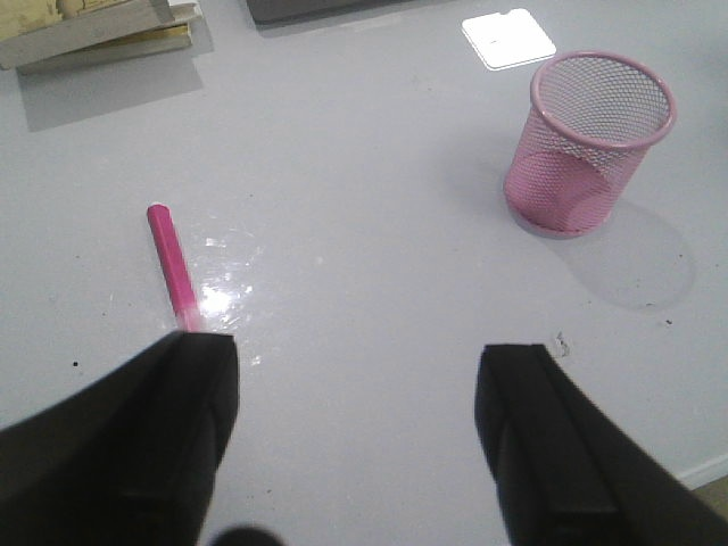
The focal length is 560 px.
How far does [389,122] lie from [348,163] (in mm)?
58

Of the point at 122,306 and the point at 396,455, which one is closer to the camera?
the point at 396,455

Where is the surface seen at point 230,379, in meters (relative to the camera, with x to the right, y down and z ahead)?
(-0.026, 0.025, 0.108)

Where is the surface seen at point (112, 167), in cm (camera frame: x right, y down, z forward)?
(-20.3, -6.4, 45.1)

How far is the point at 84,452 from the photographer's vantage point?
0.242ft

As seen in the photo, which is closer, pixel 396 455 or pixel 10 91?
pixel 396 455

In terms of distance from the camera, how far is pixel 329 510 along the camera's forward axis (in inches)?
12.30

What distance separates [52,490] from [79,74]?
0.533m

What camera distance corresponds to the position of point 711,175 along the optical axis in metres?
0.446

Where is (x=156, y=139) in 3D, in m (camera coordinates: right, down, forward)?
(-0.174, -0.091, 0.469)

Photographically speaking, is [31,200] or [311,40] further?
[311,40]

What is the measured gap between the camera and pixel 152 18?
48.3cm

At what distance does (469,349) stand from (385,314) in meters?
0.060

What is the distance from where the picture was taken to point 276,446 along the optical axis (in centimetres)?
33.1

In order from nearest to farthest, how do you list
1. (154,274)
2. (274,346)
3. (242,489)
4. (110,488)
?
(110,488) → (242,489) → (274,346) → (154,274)

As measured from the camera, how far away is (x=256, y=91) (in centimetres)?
50.1

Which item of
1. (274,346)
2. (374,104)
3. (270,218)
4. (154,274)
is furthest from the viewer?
(374,104)

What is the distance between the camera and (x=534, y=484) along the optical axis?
78mm

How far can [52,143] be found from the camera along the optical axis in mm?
466

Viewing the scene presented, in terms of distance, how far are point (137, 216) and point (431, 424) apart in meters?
0.264

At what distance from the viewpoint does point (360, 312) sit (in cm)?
37.9

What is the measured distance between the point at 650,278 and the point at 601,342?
67 mm

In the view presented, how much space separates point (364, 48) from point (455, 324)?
295mm
